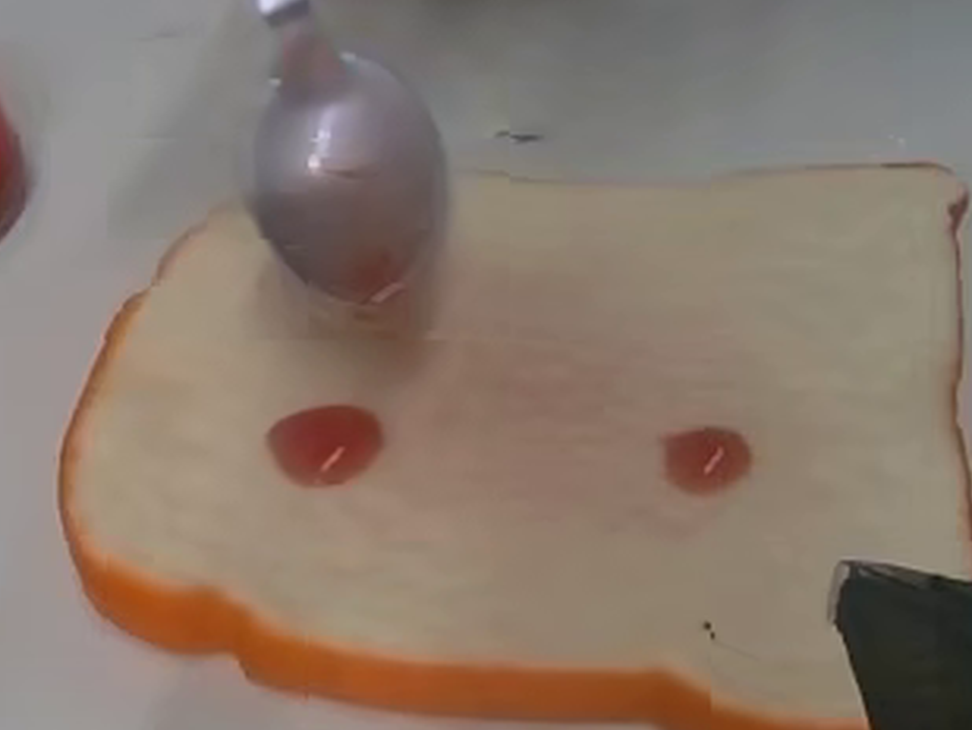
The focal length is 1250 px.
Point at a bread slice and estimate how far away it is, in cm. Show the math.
Location: (564, 476)
Edges: (60, 496), (966, 469)
Size in pixels = sqrt((966 - 60)**2 + (496 - 469)**2) = 906 px
True size ~ 13.4 cm
Distance from the camera = focal length * true size / size in pixels = 1250 * 13.4 / 906 = 18.5 cm
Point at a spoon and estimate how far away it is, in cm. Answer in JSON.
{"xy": [322, 146], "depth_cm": 17.6}
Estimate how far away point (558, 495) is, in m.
0.185
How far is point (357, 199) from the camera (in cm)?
17.9
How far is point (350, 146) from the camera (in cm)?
17.6
